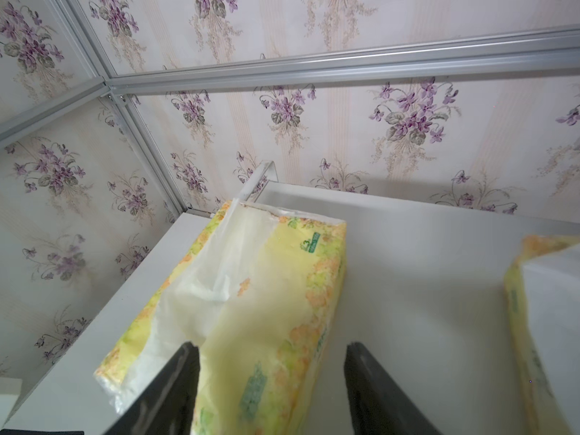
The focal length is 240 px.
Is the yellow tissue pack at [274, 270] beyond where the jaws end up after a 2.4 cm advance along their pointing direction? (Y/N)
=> Y
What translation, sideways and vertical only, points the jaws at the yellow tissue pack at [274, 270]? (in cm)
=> right by 0.3 cm; up by 0.0 cm
